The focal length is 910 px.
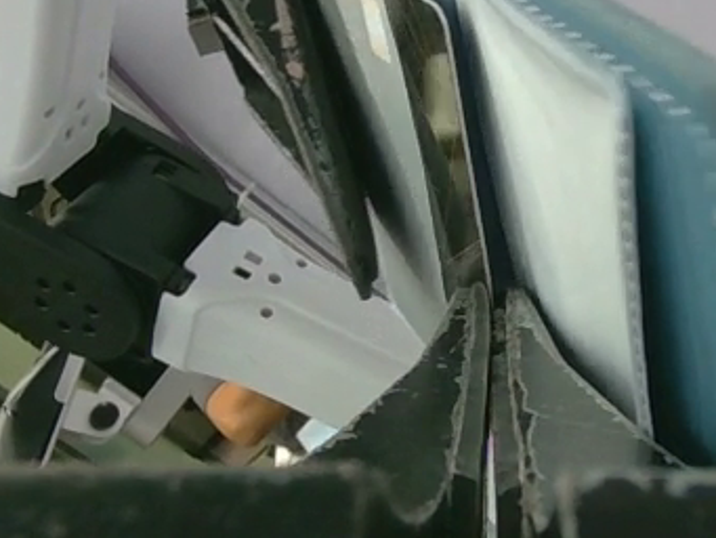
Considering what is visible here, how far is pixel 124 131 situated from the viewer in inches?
17.44

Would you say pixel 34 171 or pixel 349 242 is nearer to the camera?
pixel 349 242

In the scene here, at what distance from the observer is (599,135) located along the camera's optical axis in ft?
0.306

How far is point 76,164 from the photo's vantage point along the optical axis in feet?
1.409

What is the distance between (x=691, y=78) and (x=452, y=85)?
0.182 ft

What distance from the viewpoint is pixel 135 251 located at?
0.409 m

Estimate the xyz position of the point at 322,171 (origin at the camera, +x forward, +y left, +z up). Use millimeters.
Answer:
(175, 6, 19)

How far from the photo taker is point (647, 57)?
0.281ft

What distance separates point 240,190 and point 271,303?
1.317 feet

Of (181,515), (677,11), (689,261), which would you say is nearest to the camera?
(181,515)

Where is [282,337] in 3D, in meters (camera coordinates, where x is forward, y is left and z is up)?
(0.411, 0.031, -0.029)

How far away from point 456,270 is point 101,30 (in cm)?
27.4

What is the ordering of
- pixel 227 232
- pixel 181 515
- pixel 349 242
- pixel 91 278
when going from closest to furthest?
1. pixel 181 515
2. pixel 349 242
3. pixel 91 278
4. pixel 227 232

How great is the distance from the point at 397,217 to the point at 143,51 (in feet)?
2.085

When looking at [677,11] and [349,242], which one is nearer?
[349,242]

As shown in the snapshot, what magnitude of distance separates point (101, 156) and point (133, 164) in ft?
0.046

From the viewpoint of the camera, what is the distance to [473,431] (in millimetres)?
88

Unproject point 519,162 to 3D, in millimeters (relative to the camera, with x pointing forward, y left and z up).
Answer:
(121, -22, 14)

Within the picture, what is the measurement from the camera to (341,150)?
17.6cm

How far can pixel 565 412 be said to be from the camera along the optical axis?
0.091 m

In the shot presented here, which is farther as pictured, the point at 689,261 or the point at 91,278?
the point at 91,278

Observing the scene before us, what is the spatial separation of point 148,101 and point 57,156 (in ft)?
1.275

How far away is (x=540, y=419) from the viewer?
3.51 inches
